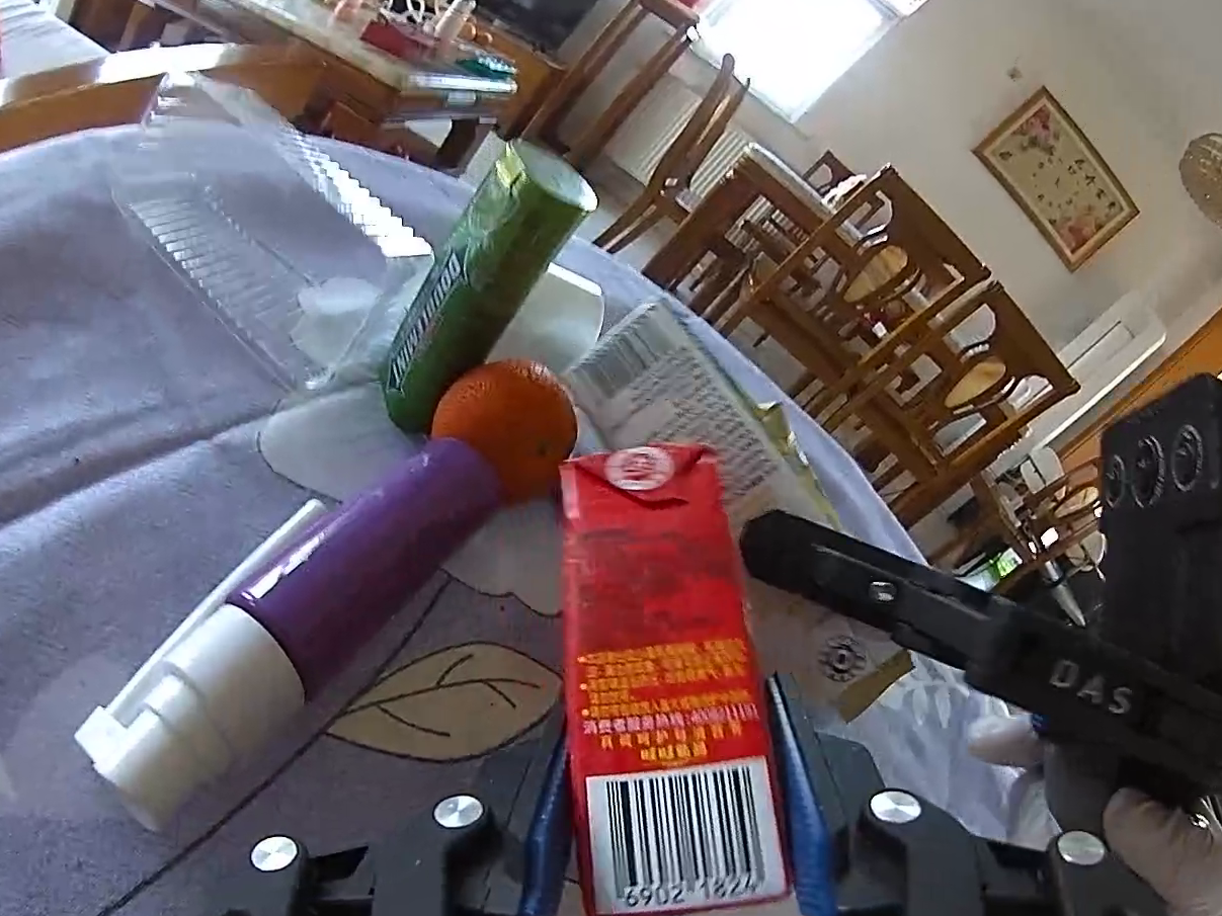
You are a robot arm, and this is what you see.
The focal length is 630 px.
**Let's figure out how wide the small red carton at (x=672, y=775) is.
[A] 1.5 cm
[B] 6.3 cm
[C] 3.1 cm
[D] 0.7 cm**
[C]

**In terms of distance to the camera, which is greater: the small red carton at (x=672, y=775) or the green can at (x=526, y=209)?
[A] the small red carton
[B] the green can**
[B]

